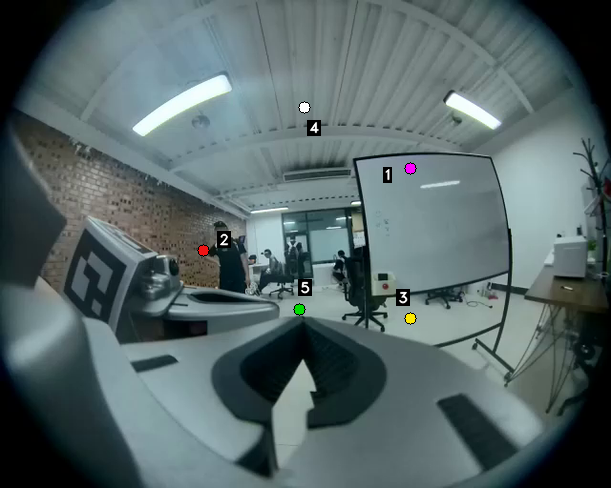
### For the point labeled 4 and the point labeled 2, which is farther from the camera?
The point labeled 2

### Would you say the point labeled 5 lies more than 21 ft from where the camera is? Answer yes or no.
No

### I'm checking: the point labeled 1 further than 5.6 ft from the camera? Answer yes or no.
No

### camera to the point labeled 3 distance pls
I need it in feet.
About 5.5 ft

